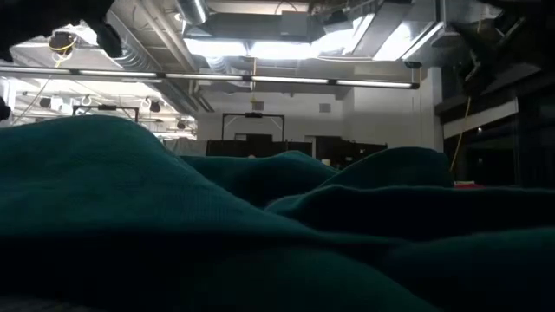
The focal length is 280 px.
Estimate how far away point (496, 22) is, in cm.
43.3
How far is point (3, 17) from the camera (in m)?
0.364
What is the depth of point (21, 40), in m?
0.397
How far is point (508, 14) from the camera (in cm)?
41.6
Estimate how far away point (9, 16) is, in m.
0.364
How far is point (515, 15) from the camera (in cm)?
40.6
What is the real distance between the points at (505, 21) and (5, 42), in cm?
71.5
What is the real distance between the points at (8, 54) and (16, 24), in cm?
4.8
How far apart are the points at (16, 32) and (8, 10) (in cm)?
2.7
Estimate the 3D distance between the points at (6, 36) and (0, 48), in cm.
1.9
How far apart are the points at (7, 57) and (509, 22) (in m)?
0.716
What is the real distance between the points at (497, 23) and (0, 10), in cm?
69.3
